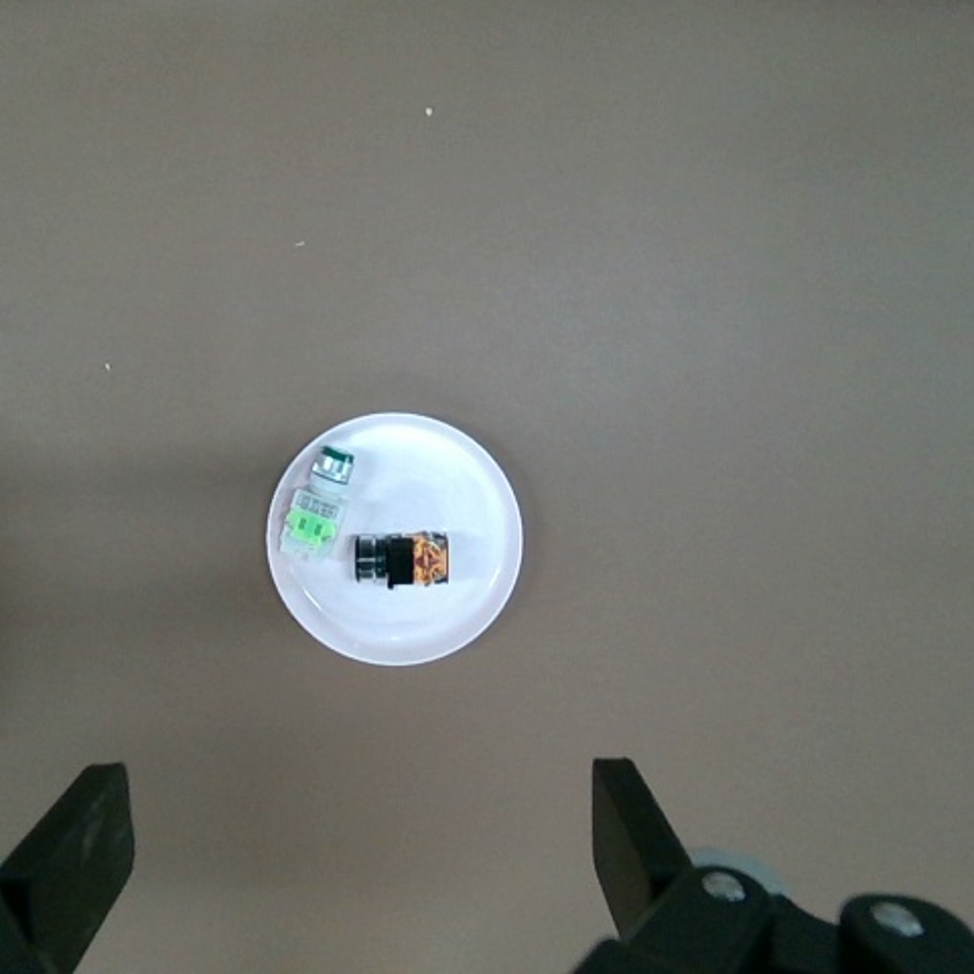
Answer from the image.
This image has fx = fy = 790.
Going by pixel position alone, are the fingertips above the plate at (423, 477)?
no
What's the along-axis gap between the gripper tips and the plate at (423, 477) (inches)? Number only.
16.3
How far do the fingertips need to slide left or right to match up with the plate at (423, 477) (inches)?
0.9 to the right
